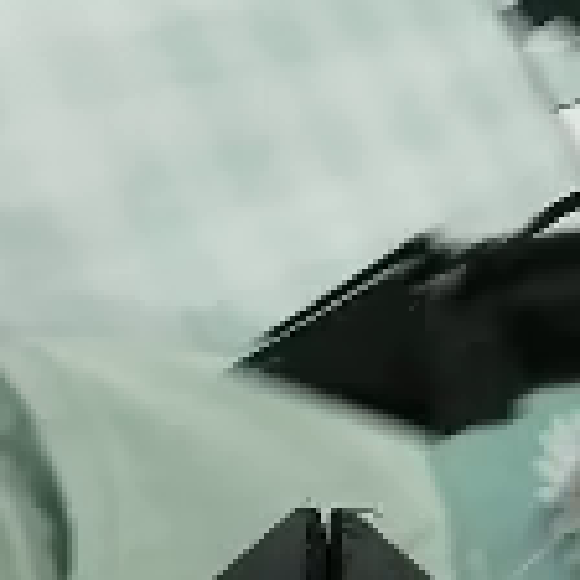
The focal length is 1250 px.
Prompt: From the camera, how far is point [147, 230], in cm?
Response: 62 cm.

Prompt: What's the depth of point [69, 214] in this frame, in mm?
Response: 588 mm.

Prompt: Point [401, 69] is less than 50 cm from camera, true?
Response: No.

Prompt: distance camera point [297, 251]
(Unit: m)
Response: 0.68 m.

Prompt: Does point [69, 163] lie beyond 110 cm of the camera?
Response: No.

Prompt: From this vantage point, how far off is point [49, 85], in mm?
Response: 612 mm.

